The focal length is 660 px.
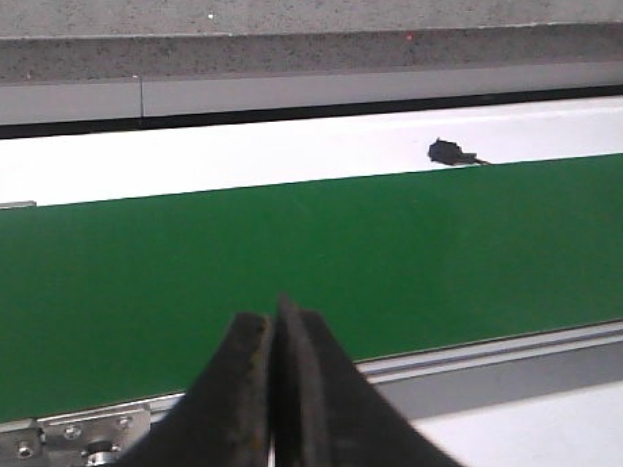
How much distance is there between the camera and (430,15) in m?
0.620

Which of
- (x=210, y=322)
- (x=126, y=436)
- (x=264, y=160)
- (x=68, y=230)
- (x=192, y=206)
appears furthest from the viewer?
(x=264, y=160)

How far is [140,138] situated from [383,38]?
23.7cm

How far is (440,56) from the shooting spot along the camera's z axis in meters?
0.629

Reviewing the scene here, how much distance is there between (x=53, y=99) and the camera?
553 millimetres

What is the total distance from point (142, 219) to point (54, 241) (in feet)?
0.176

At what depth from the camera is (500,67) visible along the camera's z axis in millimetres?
668

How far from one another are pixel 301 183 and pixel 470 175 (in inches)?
4.97

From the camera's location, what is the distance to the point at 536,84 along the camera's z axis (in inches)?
27.97

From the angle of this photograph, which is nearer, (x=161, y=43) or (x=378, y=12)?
(x=161, y=43)

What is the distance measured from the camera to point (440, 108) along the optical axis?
690mm

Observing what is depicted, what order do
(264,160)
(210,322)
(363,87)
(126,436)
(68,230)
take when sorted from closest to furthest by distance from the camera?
(126,436), (210,322), (68,230), (264,160), (363,87)

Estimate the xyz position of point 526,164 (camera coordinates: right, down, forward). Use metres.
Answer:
(0.160, -0.052, 0.507)

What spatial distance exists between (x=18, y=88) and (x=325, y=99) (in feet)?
0.910

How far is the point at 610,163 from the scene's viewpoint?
52.2 cm

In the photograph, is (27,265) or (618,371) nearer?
(27,265)

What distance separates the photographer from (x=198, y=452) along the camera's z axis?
0.237 feet

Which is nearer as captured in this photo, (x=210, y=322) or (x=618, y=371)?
(x=210, y=322)

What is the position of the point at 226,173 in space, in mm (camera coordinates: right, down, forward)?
(-72, -51, 563)

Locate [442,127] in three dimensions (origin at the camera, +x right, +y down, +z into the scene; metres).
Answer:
(0.128, -0.104, 0.658)

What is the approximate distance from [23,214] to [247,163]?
8.64 inches

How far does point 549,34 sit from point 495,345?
38.9cm

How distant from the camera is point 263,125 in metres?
0.623
